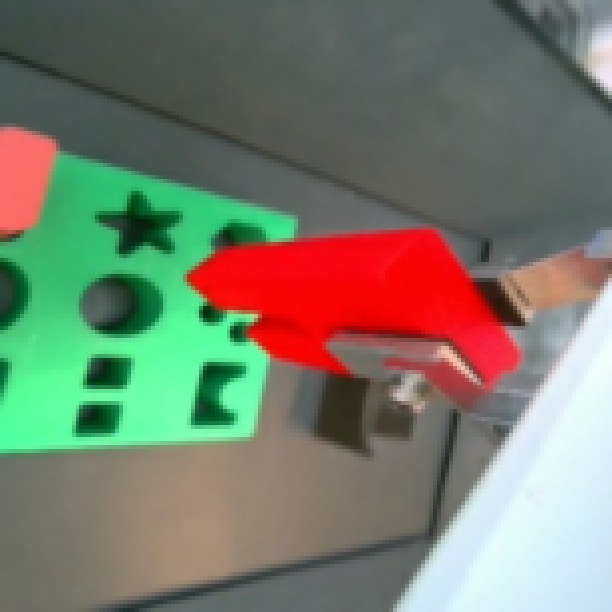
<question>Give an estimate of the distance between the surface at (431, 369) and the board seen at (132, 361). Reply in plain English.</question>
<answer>It comes to 9.8 inches.</answer>
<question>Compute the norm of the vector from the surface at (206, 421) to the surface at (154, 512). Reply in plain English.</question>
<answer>Straight line: 4.3 inches.</answer>
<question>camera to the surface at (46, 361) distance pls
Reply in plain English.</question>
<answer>Estimated at 11.3 inches.</answer>
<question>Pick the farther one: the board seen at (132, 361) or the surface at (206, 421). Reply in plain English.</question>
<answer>It's the surface at (206, 421).</answer>
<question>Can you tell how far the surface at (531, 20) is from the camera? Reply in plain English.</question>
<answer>14.9 inches from the camera.</answer>
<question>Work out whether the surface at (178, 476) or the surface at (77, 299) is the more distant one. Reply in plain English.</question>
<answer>That's the surface at (178, 476).</answer>
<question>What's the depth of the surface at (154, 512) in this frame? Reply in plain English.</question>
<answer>The camera is 15.2 inches from the surface at (154, 512).</answer>
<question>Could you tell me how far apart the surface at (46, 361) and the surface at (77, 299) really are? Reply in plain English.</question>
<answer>About 2.0 inches, straight-line.</answer>
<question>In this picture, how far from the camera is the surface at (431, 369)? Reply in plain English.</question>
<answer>About 4.5 inches from the camera.</answer>
